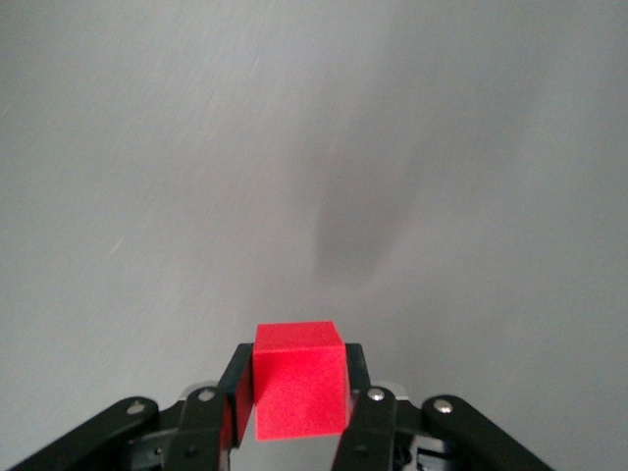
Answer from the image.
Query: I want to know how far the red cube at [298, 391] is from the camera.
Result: That's 14.5 cm.
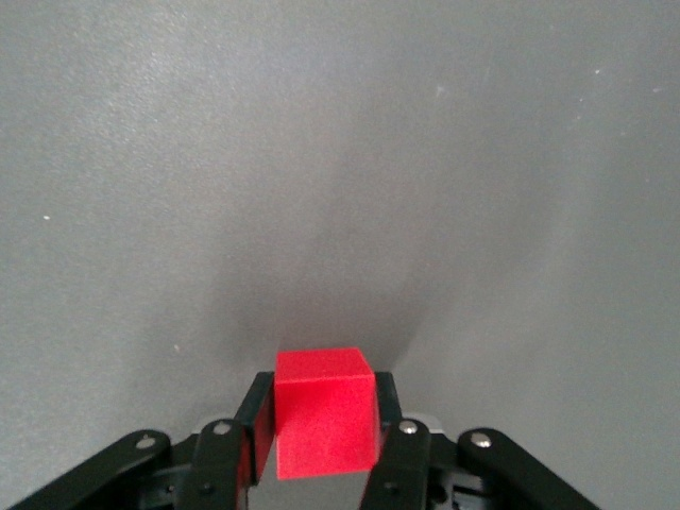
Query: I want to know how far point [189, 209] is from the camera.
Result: That's 15.8 cm.
